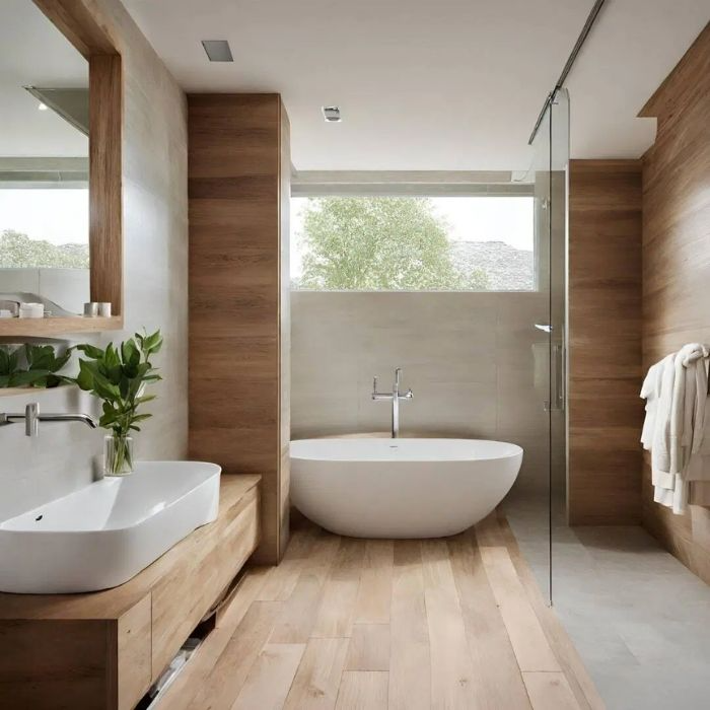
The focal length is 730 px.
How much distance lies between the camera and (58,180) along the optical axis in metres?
2.47

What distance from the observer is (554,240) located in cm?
347

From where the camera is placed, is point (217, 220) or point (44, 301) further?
point (217, 220)

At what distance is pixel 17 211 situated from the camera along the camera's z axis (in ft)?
7.04

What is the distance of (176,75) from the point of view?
364cm

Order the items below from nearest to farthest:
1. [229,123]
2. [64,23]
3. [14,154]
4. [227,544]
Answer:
[14,154], [64,23], [227,544], [229,123]

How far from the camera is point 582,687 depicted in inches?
99.1

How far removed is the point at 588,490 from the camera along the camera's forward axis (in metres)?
4.57

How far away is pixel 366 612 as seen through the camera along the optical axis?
3283 millimetres

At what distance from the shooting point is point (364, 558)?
4121 mm

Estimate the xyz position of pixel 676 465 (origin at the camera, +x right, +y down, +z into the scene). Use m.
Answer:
(1.52, 0.52, 3.44)

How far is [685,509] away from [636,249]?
184 centimetres

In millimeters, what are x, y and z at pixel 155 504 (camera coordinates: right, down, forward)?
(-766, 575, 2795)

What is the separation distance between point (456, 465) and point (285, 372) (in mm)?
1133

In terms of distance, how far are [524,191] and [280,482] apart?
117 inches

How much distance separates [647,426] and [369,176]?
2.84 meters

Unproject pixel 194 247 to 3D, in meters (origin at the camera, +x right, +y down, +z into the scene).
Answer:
(-0.87, -0.58, 3.94)

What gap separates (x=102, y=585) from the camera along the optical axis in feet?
6.63

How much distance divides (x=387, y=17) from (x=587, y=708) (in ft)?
8.81

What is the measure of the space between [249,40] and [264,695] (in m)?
2.66

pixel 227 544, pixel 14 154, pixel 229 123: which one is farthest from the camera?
pixel 229 123

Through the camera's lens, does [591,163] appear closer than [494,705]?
No

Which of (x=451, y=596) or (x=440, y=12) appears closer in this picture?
(x=440, y=12)
